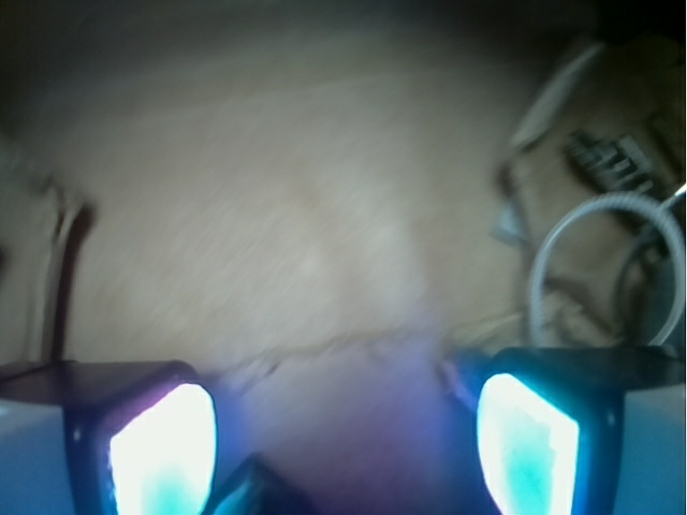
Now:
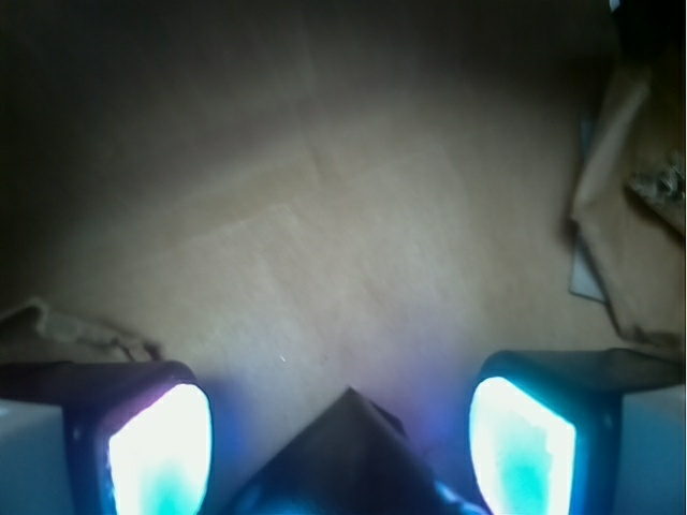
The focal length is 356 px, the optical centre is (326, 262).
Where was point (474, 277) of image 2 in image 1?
[406, 202]
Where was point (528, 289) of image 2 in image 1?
[455, 222]
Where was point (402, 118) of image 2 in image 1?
[371, 43]
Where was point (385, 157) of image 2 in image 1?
[347, 76]
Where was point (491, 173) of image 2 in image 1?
[444, 111]
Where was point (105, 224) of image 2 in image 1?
[64, 90]
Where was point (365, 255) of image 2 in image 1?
[307, 163]
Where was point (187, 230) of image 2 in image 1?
[140, 108]
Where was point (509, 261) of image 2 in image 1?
[442, 194]
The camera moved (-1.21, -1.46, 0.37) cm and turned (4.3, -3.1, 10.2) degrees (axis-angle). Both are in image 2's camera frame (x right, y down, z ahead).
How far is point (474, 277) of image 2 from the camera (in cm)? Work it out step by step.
Same point in image 1: (406, 202)
Lens distortion: small
Without the rotation = (406, 202) rotated by (-4.3, 3.1, -10.2) degrees = (416, 214)
Shift in y = 214 - 277 = -63 px
Pixels from centre = 214 - 262 = -48 px
Depth = (focal length * move down - pixels from centre * move ahead) / shift = (356 * (-1.46) - (-48) * 0.37) / (-63) = (-519.76 - (-17.76)) / (-63) = -502 / (-63) = 8.0 cm
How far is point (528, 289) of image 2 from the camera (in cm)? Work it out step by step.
Same point in image 1: (455, 222)
Lens distortion: small
Without the rotation = (455, 222) rotated by (-4.3, 3.1, -10.2) degrees = (469, 224)
Shift in y = 224 - 289 = -65 px
Pixels from centre = 224 - 262 = -38 px
Depth = (focal length * move down - pixels from centre * move ahead) / shift = (356 * (-1.46) - (-38) * 0.37) / (-65) = (-519.76 - (-14.06)) / (-65) = -505.7 / (-65) = 7.8 cm
